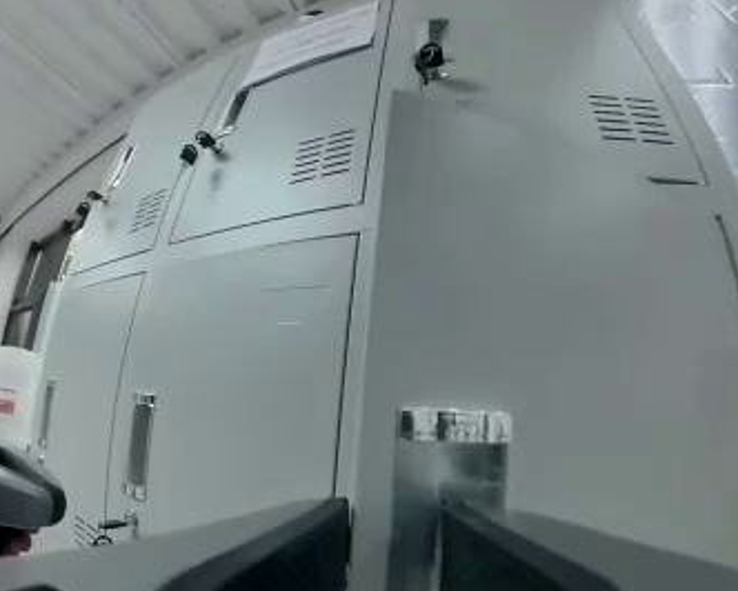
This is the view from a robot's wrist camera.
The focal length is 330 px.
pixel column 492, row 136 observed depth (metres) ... 0.26
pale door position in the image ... column 585, row 314
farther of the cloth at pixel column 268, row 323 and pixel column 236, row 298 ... no cloth in this image
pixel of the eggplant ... eggplant not found
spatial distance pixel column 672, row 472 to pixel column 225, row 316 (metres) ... 0.37
